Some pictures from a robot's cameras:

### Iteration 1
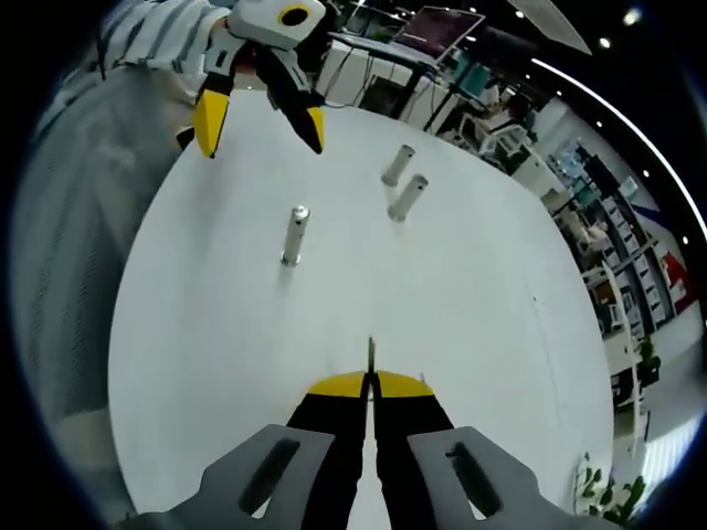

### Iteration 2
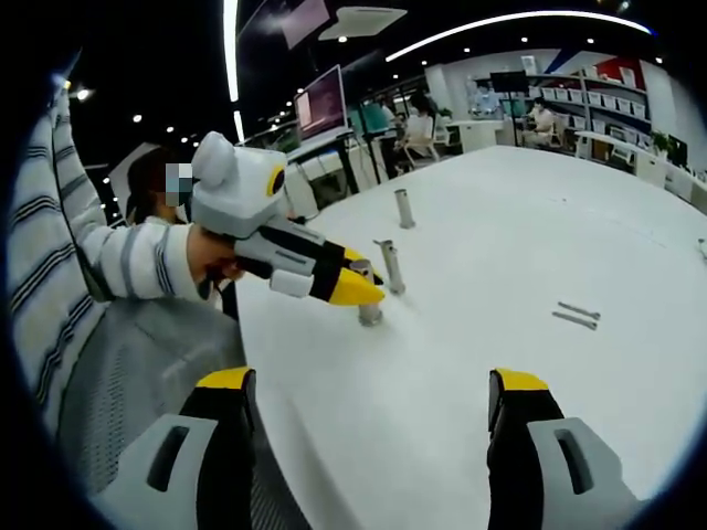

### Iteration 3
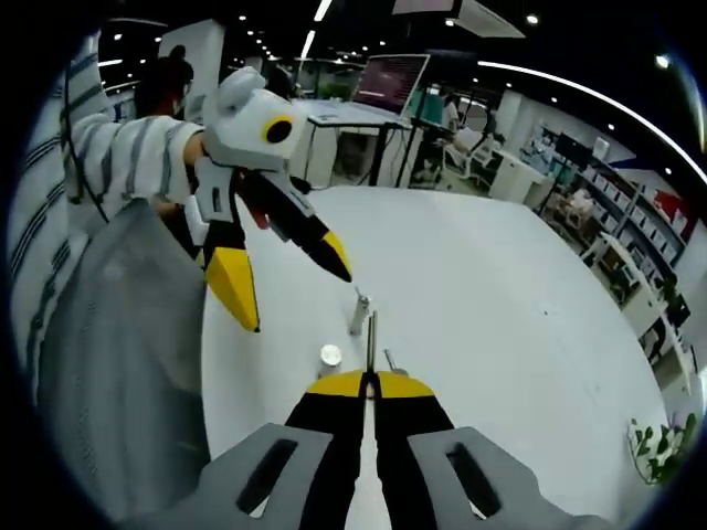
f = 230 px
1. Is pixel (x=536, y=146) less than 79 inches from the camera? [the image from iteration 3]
No.
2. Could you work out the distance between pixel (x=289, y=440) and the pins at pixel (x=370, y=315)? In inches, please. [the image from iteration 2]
5.6
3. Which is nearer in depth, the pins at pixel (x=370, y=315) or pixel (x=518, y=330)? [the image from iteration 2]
pixel (x=518, y=330)
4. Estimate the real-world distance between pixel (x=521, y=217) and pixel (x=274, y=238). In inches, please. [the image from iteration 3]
33.2
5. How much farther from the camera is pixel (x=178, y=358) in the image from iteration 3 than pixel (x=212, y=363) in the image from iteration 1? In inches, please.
2.3
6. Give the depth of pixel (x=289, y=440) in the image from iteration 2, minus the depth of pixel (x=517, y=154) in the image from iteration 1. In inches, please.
-98.3
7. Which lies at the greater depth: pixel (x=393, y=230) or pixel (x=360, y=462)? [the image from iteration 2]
pixel (x=393, y=230)
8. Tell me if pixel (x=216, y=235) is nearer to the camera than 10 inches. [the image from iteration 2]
Yes.
